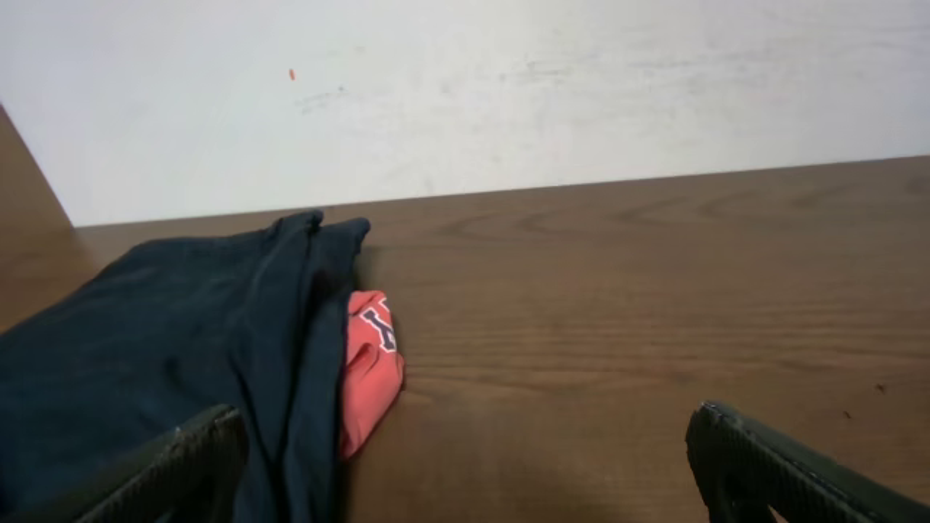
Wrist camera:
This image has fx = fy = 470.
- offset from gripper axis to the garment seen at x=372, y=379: Left: 6.2 centimeters and down: 13.2 centimeters.
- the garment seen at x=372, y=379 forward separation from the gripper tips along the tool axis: 17.1 centimeters.
